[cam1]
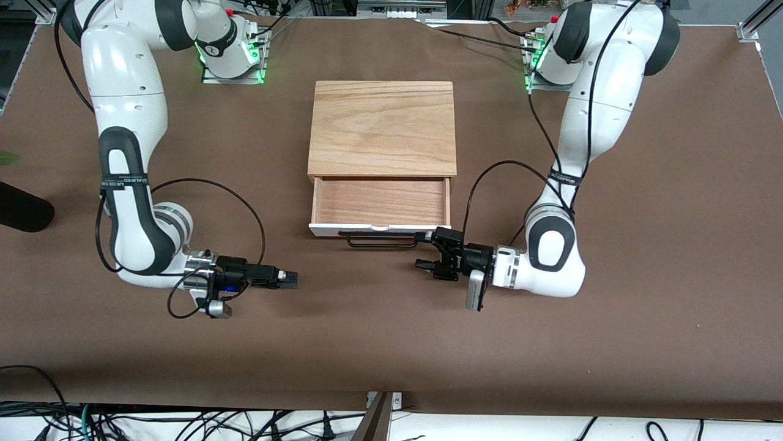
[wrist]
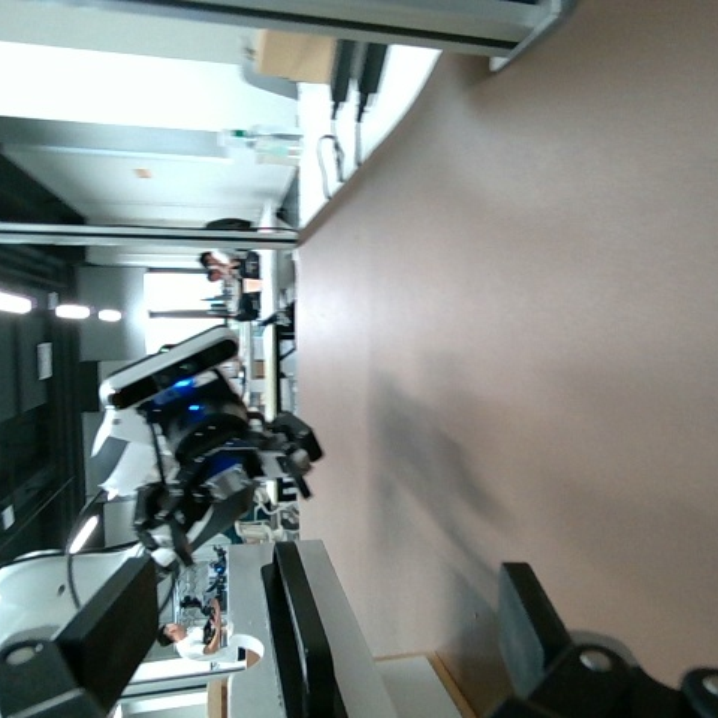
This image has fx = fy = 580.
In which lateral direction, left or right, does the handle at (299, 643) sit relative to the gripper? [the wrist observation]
left
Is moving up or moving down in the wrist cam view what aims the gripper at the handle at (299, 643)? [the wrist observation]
down
